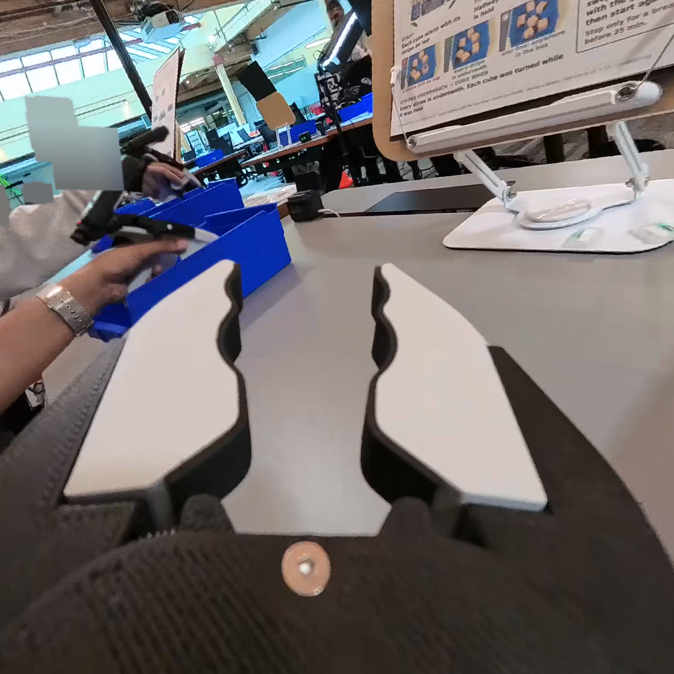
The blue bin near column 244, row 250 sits 57.7cm from the camera.
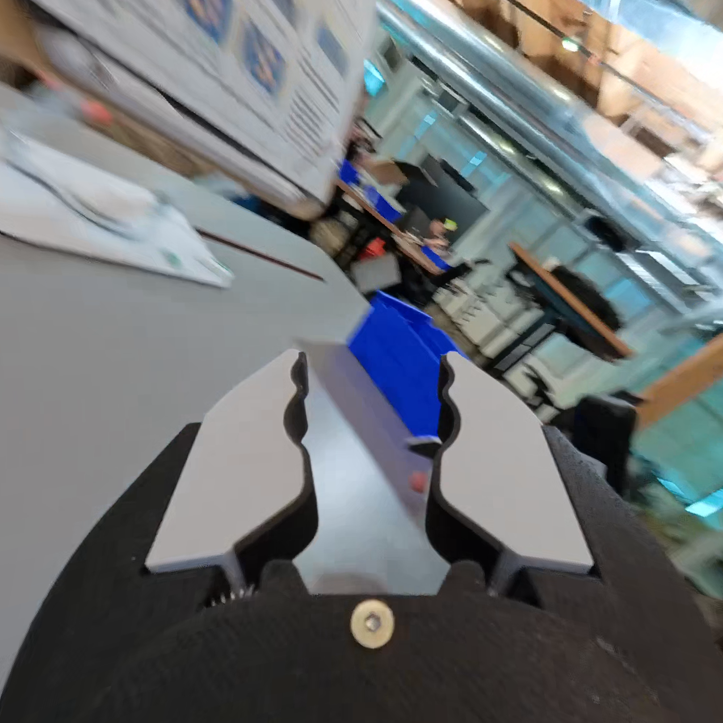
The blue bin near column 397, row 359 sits 53.3cm from the camera.
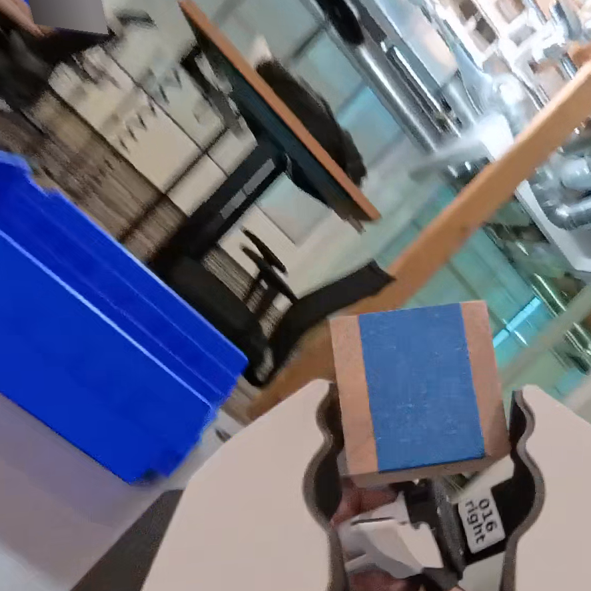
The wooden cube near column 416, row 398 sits 12.3cm from the camera.
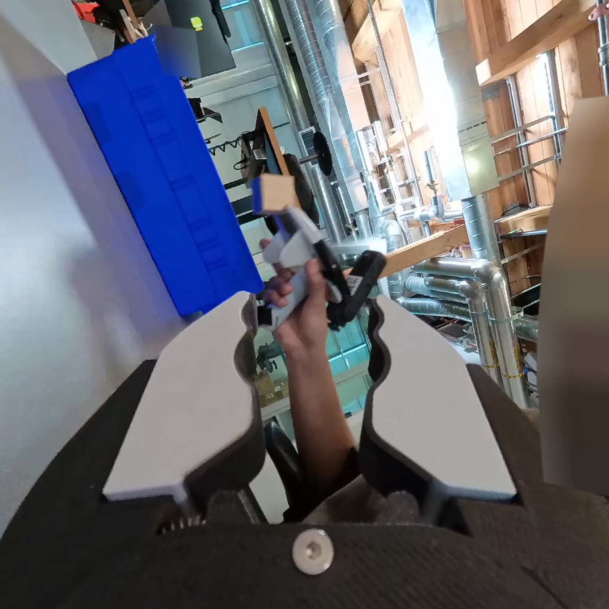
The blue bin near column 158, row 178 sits 37.5cm from the camera.
